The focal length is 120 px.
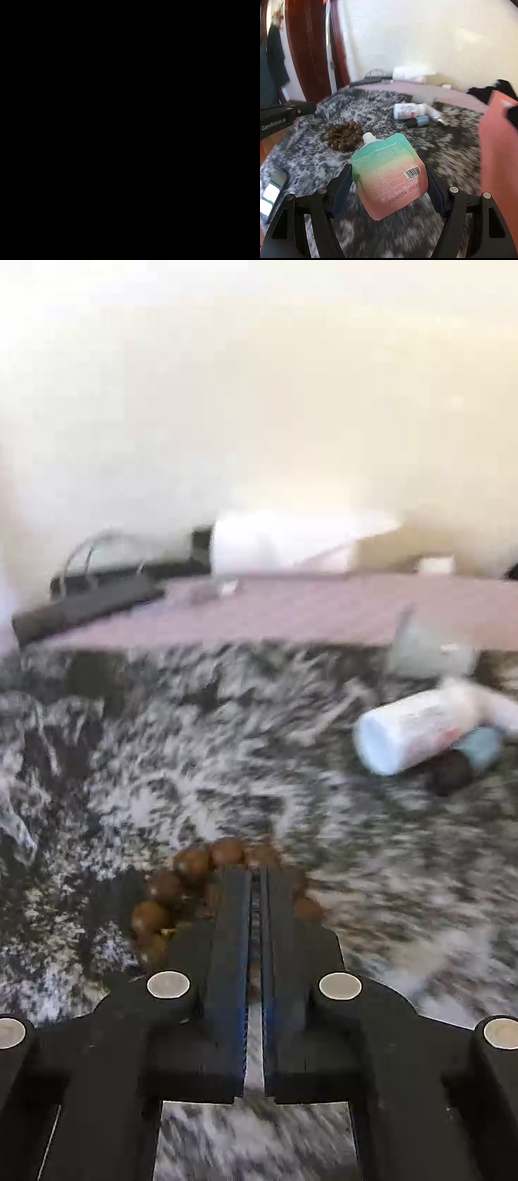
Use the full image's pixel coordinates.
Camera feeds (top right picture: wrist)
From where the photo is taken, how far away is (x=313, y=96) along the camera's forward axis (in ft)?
4.394

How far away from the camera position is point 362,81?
0.568 metres

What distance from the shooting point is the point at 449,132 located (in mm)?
268

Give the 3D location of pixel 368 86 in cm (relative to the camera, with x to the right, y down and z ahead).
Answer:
(-8.9, -18.4, 50.3)

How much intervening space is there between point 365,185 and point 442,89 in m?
0.480

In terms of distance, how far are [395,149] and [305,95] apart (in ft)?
5.350

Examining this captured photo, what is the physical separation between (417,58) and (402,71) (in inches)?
4.51

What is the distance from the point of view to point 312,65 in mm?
1129

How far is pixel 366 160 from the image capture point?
109 mm

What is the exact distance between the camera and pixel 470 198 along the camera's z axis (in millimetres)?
61

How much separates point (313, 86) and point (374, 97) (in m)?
1.340

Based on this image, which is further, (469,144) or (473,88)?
(473,88)

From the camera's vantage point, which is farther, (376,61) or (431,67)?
(376,61)

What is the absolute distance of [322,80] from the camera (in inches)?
52.74

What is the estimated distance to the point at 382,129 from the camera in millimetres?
282

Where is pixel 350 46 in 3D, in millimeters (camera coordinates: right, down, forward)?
(-228, -504, 591)

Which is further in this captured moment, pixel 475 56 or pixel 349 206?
pixel 475 56
